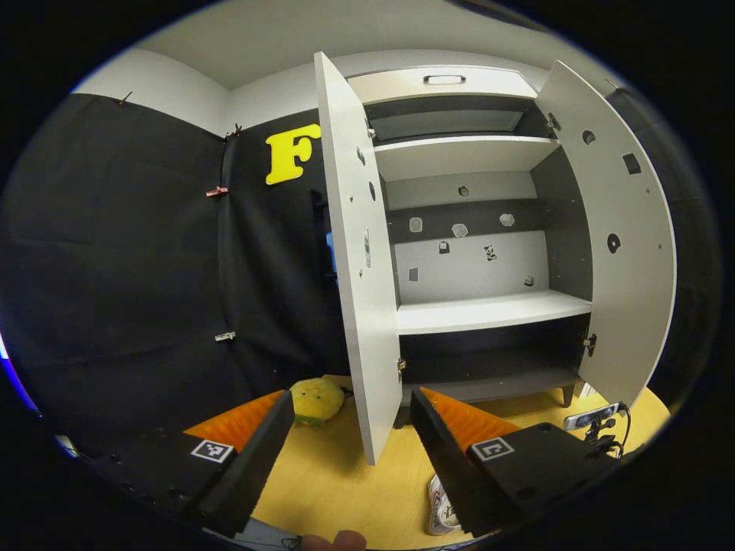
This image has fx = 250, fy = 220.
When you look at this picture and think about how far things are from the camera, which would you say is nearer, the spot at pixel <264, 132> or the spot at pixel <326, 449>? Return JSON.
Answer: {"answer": "spot at pixel <326, 449>"}
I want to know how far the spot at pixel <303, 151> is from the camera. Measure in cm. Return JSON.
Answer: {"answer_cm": 90.7}
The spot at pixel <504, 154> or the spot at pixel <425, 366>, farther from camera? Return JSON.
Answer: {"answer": "spot at pixel <425, 366>"}
